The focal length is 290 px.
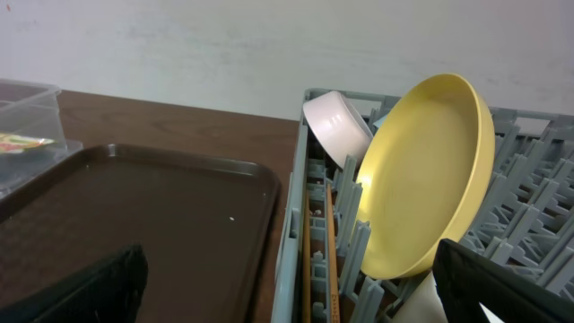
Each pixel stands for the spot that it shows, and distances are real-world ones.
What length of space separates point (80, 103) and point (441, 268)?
71.2cm

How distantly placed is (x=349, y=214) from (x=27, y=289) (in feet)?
0.957

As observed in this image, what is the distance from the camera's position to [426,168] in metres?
0.261

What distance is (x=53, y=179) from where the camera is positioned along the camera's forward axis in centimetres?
37.2

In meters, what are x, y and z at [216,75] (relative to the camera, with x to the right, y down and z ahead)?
(-0.137, -0.171, 0.589)

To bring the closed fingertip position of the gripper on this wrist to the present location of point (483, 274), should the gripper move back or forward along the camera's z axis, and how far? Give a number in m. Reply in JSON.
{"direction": "back", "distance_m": 0.023}

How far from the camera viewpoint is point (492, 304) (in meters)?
0.070

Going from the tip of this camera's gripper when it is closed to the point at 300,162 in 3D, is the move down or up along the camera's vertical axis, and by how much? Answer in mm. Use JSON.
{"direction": "up", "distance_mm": 32}

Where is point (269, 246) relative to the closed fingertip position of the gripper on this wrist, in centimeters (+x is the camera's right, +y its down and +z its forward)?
(-1.6, 5.8, 22.0)

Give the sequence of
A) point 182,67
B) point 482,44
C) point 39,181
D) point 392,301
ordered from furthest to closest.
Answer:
point 182,67 > point 482,44 > point 39,181 > point 392,301

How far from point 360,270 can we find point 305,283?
5.2cm

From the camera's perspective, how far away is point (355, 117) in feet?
1.228

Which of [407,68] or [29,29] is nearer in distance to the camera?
[407,68]

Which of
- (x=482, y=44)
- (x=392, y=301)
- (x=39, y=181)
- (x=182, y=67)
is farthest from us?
(x=182, y=67)

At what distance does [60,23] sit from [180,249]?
0.593 metres

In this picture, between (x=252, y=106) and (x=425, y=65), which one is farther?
(x=252, y=106)

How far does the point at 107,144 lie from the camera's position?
1.453ft

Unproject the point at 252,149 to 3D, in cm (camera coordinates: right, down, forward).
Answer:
(-5.4, -1.8, 49.2)

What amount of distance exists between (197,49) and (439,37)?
443 mm

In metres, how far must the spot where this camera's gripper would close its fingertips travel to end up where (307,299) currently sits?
0.170

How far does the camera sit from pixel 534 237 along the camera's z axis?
1.112ft

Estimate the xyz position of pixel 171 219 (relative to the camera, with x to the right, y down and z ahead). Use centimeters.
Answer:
(-13.0, 6.8, 33.4)

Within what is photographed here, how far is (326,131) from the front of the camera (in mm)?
352

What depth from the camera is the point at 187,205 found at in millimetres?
358

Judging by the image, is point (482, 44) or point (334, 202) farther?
point (482, 44)

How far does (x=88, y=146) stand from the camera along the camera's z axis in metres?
0.460

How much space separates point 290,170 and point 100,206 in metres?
0.251
